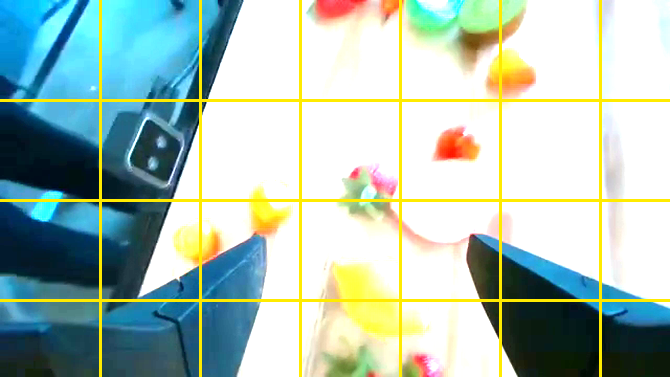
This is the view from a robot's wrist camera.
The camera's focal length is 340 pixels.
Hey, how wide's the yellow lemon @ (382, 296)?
Just about 1.9 inches.
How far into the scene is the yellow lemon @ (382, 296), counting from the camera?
Roughly 7.5 inches from the viewpoint.
